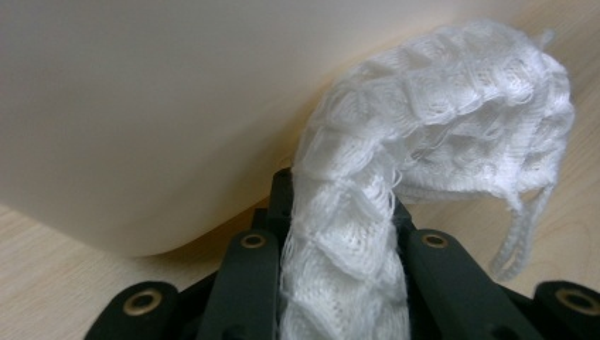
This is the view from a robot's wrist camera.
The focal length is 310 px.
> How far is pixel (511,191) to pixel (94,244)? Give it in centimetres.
15.1
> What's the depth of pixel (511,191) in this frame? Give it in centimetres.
9.4
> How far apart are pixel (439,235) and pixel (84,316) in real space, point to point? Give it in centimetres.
12.6
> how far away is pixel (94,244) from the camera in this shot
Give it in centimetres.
12.1
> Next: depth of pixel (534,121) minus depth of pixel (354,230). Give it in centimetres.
2.1
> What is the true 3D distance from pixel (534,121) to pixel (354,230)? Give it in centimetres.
6.8
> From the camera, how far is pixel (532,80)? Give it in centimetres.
8.7
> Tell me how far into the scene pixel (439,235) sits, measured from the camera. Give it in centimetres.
7.5
